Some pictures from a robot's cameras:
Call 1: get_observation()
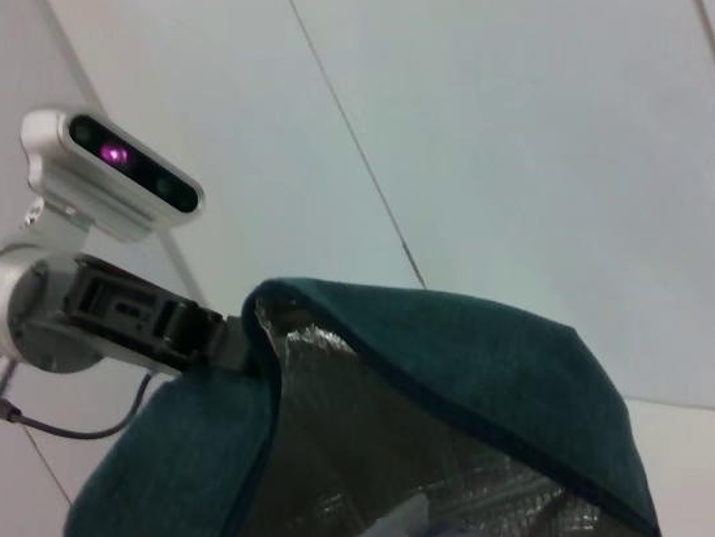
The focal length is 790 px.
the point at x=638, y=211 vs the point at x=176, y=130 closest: The point at x=638, y=211
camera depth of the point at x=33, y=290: 13.9 inches
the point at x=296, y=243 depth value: 39.2 inches
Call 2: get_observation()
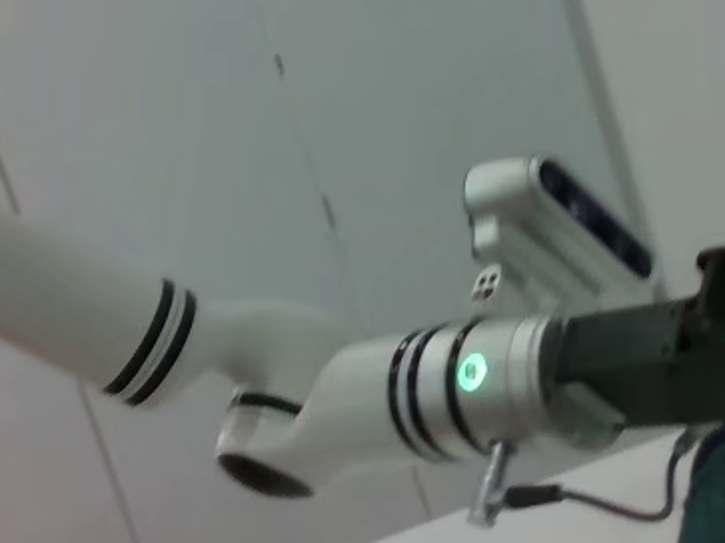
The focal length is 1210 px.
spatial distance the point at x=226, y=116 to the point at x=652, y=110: 21.2 inches
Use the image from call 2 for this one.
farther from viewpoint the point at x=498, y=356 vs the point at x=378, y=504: The point at x=378, y=504
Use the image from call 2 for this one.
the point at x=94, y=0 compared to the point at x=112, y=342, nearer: The point at x=112, y=342
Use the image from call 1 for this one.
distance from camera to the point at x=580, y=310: 23.8 inches
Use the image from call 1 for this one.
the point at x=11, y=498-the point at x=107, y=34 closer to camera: The point at x=107, y=34
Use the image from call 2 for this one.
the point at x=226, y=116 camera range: 61.3 inches
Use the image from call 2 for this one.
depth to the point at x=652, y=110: 55.2 inches
